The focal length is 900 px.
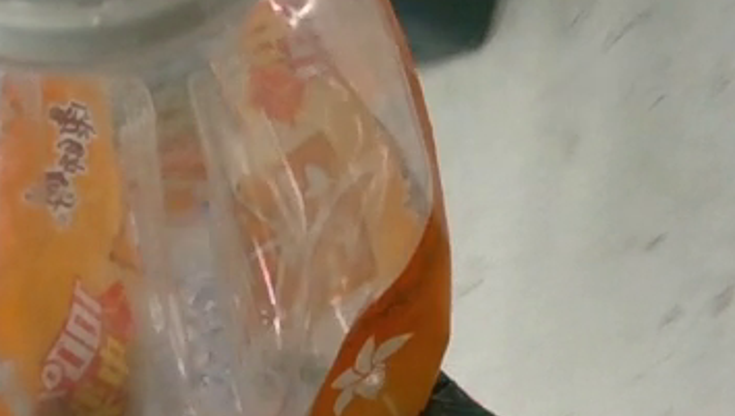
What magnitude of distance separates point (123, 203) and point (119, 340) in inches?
0.51

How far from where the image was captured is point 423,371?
0.104m

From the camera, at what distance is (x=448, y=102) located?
565 millimetres

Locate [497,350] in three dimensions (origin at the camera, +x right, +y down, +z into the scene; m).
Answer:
(0.067, 0.075, 0.476)

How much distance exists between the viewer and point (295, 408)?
0.091m

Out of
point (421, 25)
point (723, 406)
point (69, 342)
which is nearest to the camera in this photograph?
point (69, 342)

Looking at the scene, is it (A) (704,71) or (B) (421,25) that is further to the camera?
(B) (421,25)

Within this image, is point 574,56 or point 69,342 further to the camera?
point 574,56

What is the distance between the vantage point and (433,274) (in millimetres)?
102

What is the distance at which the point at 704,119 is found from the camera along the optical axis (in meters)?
0.429

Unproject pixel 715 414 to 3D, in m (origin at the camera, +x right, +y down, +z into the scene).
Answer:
(0.142, 0.086, 0.382)

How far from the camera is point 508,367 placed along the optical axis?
468mm

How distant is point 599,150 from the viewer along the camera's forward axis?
46.8cm

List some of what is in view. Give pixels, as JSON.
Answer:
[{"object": "bottle", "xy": [195, 338]}]

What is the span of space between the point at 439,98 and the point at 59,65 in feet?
1.642

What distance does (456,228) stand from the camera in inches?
20.68

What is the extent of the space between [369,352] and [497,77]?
458 millimetres

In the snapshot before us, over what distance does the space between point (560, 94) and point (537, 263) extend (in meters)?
0.094
